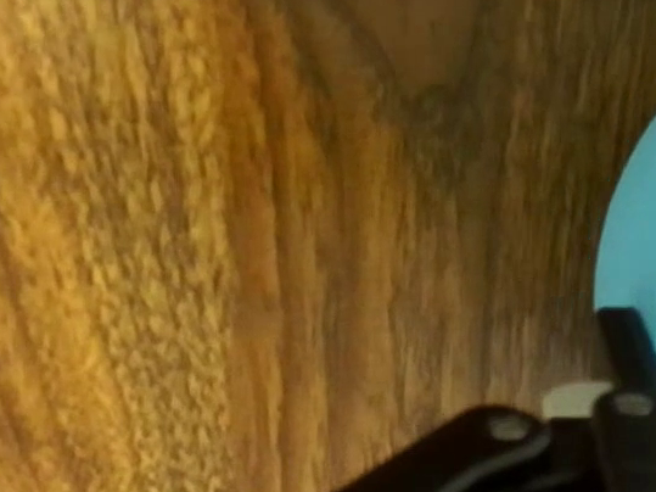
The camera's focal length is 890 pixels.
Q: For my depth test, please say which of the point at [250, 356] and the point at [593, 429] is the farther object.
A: the point at [250, 356]
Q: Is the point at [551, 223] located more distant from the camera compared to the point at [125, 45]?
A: yes
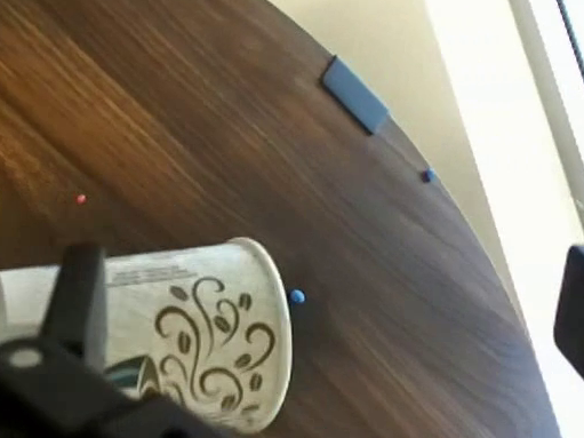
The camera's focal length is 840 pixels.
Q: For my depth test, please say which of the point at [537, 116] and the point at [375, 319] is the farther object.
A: the point at [537, 116]
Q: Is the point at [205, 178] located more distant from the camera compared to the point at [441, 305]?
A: no
